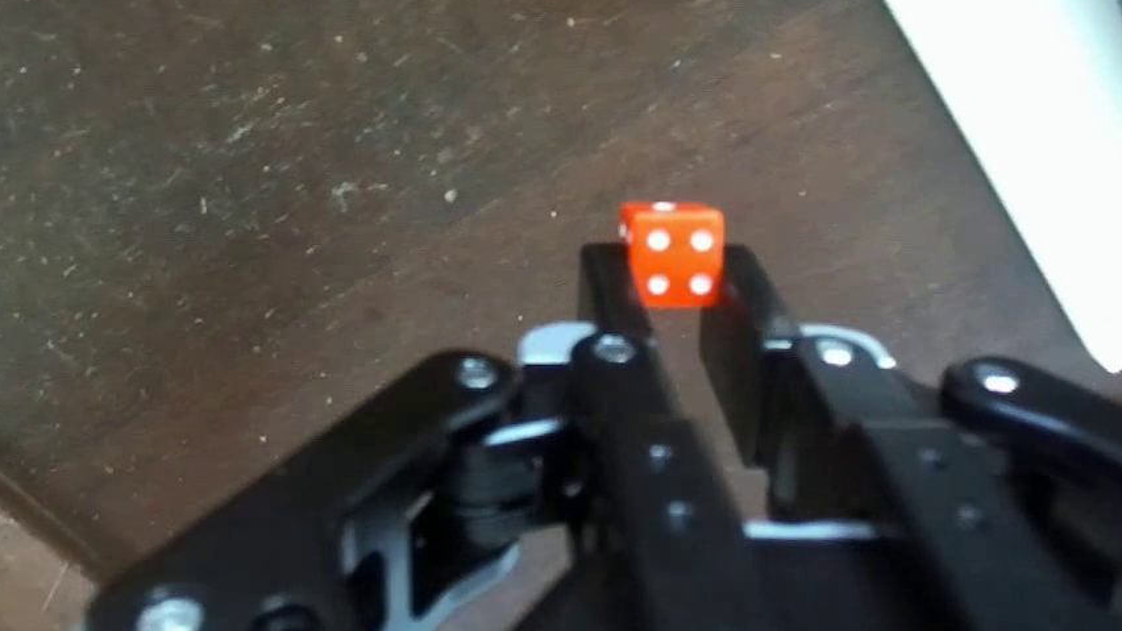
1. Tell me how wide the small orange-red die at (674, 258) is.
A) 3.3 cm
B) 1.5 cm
B) 1.5 cm
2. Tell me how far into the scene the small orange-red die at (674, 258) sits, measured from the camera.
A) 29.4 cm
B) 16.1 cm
B) 16.1 cm
